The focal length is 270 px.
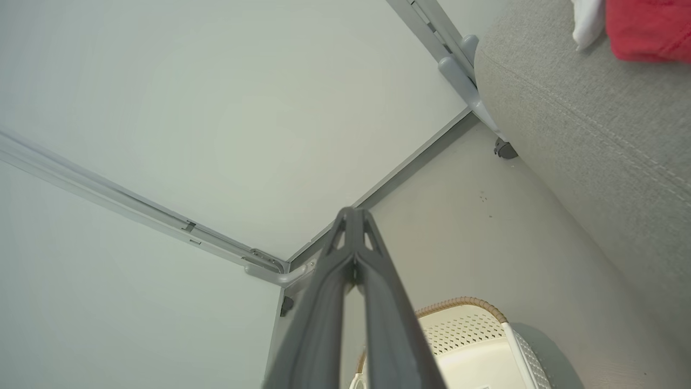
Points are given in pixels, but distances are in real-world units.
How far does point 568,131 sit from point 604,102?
0.038 meters

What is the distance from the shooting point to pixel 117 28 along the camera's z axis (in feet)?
1.985

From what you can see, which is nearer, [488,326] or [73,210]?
[488,326]

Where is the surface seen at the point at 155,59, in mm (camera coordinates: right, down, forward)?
(-477, -339, 654)

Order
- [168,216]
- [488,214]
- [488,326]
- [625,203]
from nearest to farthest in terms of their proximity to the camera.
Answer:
[625,203], [488,326], [488,214], [168,216]

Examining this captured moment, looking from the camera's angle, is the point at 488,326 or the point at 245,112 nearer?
the point at 488,326

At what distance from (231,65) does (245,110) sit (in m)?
0.120

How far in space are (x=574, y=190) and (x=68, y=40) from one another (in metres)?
1.048

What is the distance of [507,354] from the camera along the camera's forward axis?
0.440m

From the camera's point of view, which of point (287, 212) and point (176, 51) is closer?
point (176, 51)

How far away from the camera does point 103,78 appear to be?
674 millimetres

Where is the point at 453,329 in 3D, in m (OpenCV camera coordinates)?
(0.191, 0.239, 0.461)

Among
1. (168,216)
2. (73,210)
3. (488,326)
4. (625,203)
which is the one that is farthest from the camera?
(168,216)

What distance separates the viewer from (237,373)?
790mm

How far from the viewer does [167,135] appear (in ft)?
2.581

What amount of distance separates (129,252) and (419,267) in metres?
0.845

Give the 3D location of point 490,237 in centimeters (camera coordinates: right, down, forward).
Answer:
(32.5, 9.8, 58.7)

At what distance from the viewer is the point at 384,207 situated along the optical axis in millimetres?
954

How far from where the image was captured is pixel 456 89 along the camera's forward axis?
0.713 m

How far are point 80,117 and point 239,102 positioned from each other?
0.473 meters

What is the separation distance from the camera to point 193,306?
814mm

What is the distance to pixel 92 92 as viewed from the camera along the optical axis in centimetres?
69.5

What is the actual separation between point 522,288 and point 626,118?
0.397 m
